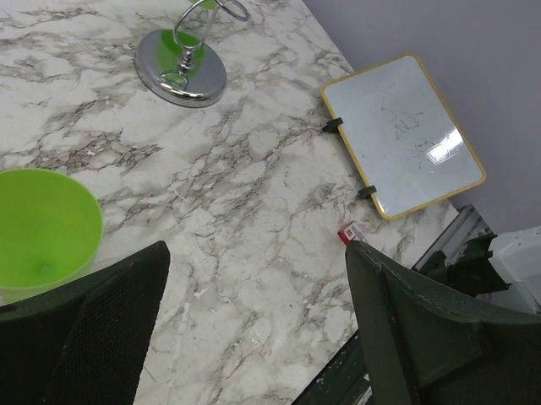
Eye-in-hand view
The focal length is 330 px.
what depth is point (21, 83) at
40.8 cm.
Which of the two, point (328, 76) or point (112, 42), is further from the camera?
Point (328, 76).
Estimate depth: point (73, 381).
7.7 cm.
what is distance of point (222, 173) to the camera
49.7 cm.
what is distance of point (299, 231) to the camera
52.2 cm.
What's the length of the vector from point (437, 278) to point (328, 76)?
47.9 cm.
